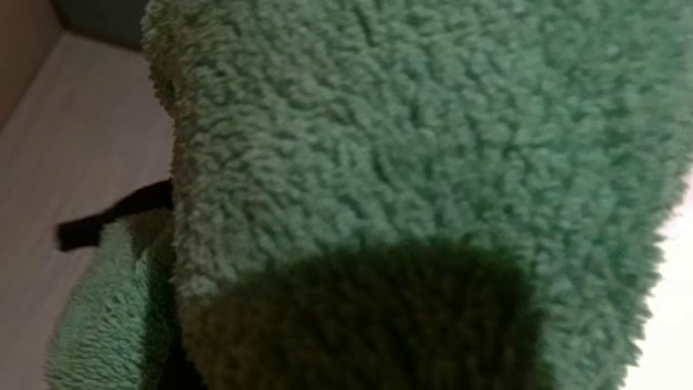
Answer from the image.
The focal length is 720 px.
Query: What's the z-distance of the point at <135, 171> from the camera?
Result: Depth: 44.6 centimetres.
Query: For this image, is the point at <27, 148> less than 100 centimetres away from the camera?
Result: Yep
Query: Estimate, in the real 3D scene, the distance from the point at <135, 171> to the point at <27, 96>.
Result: Around 10.3 centimetres, point to point.
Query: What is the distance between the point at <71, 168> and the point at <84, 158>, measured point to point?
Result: About 1.1 centimetres, straight-line.
